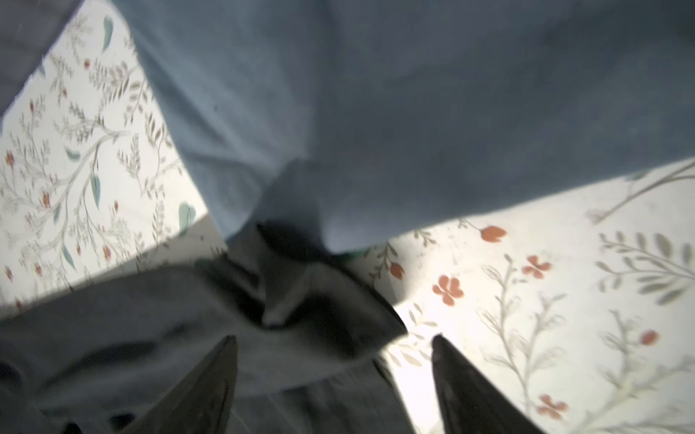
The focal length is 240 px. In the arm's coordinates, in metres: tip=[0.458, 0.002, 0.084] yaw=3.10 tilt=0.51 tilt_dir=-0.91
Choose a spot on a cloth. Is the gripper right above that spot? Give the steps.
Cloth: pixel (360, 121)
Where the gripper would land: (368, 282)
Gap right in the picture ≈ 0.003 m
Gap up in the picture ≈ 0.088 m
Picture right, in the arm's axes = (cos(yaw), sin(yaw)) = (cos(3.10), sin(3.10)) = (-0.999, 0.042)
Picture up, in the arm's axes = (-sin(yaw), cos(yaw)) = (-0.042, -0.999)
Move = gap right * picture right + gap up * picture up = 0.003 * (-0.999, 0.042) + 0.088 * (-0.042, -0.999) = (-0.007, -0.088) m
New position = tip + move = (0.458, 0.002) + (-0.007, -0.088) = (0.451, -0.086) m
Distance to move = sqrt((-0.007)^2 + (-0.088)^2) = 0.088 m
Lined up (within 0.02 m)? 0.088 >= 0.02, so no
